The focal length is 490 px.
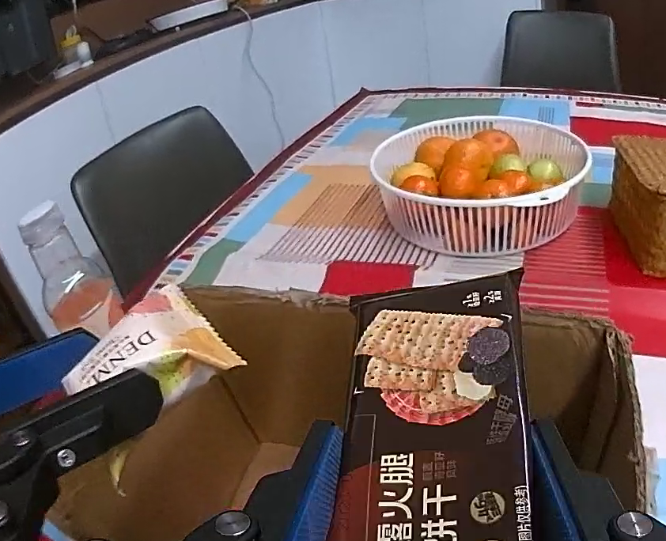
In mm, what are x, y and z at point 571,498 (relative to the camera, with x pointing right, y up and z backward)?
(43, -43, -76)

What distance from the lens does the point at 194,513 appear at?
26.8cm

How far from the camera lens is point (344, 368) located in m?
0.252

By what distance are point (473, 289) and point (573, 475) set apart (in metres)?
0.071

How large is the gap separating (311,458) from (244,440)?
248 millimetres

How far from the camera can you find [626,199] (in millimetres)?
441

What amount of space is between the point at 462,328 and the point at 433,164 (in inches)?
19.39

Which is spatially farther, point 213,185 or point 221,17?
point 221,17

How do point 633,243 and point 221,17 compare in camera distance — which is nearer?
point 633,243

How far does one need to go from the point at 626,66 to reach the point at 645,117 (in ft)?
4.854

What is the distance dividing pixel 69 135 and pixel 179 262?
616 millimetres

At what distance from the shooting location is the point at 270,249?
584 millimetres

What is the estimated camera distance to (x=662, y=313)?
36.0 cm

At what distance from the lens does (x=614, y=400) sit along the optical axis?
0.532ft

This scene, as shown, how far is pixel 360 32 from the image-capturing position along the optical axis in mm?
1836

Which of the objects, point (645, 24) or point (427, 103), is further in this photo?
point (645, 24)

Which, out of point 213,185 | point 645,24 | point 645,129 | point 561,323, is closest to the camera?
point 561,323

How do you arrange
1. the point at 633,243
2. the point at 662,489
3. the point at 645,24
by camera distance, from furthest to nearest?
the point at 645,24, the point at 633,243, the point at 662,489

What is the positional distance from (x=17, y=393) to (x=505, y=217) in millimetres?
421

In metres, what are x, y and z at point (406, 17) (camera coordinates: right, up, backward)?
(0.246, 1.000, -1.729)

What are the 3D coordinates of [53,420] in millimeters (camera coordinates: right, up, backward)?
(-78, -38, -112)

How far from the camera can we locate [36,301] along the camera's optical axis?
36.35 inches

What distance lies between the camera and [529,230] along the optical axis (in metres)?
0.460
